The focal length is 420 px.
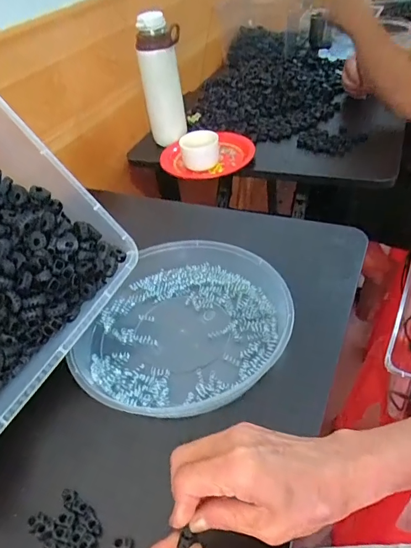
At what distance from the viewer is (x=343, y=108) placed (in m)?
0.890

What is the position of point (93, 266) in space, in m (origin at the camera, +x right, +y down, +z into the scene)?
(-0.118, -0.008, 0.441)

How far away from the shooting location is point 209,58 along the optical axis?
45.32 inches

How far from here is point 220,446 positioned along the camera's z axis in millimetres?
265

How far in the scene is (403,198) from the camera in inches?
35.62

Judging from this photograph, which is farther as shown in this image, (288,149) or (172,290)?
(288,149)

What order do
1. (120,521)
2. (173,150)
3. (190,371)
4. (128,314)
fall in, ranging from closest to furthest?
(120,521) → (190,371) → (128,314) → (173,150)

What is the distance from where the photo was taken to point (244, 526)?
259 millimetres

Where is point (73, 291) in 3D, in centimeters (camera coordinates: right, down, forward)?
(-13.4, 1.8, 42.6)

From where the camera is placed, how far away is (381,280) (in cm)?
121.7

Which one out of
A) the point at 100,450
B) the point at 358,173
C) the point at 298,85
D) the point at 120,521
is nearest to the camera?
the point at 120,521

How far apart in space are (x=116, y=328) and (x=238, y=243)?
257mm

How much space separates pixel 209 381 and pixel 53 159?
0.277 meters

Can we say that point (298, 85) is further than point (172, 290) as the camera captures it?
Yes

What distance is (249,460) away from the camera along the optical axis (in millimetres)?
251

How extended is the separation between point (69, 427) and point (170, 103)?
58.5cm

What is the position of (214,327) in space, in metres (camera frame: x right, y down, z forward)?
(0.010, 0.060, 0.463)

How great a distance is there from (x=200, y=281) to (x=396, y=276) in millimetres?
886

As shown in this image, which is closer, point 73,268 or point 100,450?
point 100,450

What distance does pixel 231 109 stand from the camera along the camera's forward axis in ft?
2.780

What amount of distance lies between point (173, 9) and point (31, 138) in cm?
77.5

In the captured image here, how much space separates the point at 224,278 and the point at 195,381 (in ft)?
0.484

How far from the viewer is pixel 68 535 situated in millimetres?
319
